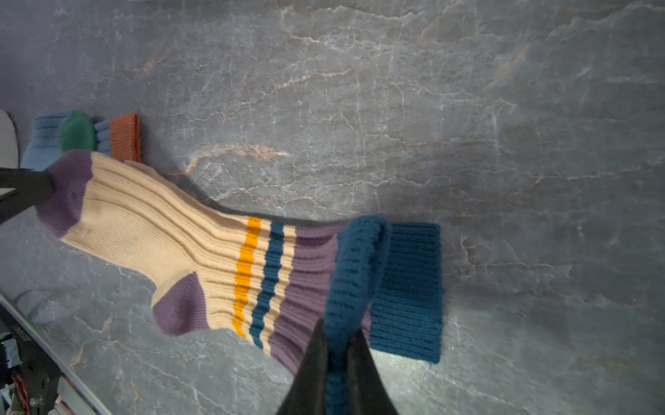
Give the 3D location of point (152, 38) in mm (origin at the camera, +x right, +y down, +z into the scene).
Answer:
(-180, -151, 231)

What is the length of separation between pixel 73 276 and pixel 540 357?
0.445m

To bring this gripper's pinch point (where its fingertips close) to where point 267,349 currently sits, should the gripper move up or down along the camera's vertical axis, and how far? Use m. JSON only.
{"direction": "down", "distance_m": 0.050}

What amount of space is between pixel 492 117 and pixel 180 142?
0.802ft

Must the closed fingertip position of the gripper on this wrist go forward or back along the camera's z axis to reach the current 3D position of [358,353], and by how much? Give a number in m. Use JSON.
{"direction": "back", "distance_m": 0.022}

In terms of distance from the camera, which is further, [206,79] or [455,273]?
[206,79]

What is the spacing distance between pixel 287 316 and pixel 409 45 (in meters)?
0.184

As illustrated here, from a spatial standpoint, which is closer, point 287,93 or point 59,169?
point 287,93

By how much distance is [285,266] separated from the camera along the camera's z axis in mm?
169

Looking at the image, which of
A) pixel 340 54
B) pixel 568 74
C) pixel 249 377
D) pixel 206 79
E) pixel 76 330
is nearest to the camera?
pixel 568 74

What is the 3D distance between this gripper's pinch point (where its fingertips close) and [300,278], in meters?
0.072

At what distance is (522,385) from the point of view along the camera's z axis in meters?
0.122

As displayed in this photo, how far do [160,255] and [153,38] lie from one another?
19.9 cm

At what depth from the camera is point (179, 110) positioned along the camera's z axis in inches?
8.48

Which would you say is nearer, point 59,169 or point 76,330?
point 59,169

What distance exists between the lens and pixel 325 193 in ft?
0.534

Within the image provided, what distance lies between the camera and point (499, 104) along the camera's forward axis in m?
0.127

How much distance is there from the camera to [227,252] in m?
0.186

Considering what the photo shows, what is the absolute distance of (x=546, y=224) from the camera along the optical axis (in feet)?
0.392

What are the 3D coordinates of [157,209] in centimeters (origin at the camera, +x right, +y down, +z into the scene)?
(-14.9, 0.6, 19.6)

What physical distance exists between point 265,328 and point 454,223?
0.145 m

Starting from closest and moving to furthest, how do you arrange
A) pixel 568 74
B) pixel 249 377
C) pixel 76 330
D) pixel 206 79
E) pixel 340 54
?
pixel 568 74, pixel 340 54, pixel 249 377, pixel 206 79, pixel 76 330

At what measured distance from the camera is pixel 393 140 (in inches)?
5.78

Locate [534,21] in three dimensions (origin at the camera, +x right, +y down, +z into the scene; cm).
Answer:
(10.5, -8.8, 12.2)

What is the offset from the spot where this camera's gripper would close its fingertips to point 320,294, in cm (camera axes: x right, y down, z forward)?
(-1.0, 0.6, 5.9)

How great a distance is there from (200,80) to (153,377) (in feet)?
0.867

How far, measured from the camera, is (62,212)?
19.9 centimetres
